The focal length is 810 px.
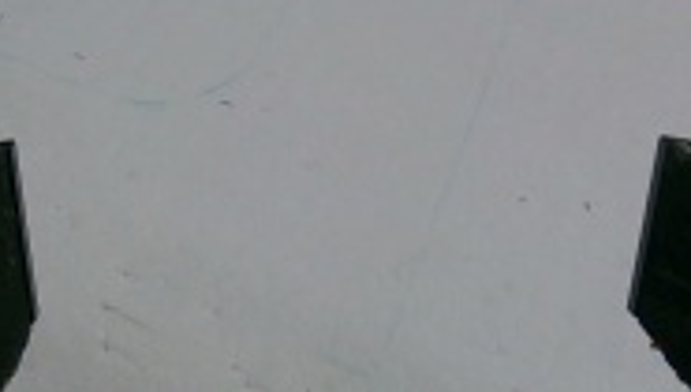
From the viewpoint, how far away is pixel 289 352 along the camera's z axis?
0.629ft

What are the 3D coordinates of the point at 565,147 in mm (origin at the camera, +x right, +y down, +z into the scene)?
(68, -15, 264)

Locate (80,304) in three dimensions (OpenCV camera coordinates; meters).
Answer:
(-0.063, 0.026, 0.188)

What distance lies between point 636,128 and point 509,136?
0.153ft

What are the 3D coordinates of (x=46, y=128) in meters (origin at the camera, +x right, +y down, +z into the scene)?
(-0.084, -0.019, 0.221)

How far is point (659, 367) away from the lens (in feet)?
0.699

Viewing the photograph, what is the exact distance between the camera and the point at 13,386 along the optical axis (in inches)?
6.70

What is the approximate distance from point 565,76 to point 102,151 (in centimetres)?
16.0

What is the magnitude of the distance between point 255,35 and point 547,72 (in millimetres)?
101

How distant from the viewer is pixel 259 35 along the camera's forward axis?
269 millimetres

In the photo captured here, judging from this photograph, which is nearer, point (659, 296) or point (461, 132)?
point (659, 296)

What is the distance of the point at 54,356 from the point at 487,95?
0.532ft

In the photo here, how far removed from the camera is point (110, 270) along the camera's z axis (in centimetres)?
19.5

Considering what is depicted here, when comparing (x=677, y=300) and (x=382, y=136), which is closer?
(x=677, y=300)

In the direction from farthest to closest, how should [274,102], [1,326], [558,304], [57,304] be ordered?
[274,102], [558,304], [57,304], [1,326]

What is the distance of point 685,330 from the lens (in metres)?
0.105

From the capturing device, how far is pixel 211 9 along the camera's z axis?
0.272 metres

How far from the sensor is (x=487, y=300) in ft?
0.707

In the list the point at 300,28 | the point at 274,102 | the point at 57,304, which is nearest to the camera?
the point at 57,304

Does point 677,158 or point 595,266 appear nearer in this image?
point 677,158

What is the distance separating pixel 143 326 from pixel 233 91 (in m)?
0.088

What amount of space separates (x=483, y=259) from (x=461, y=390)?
0.042 meters

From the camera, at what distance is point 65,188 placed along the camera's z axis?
209 millimetres
